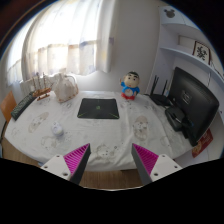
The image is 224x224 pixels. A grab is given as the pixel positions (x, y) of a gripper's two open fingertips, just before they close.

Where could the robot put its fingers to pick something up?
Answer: [[51, 132], [62, 125]]

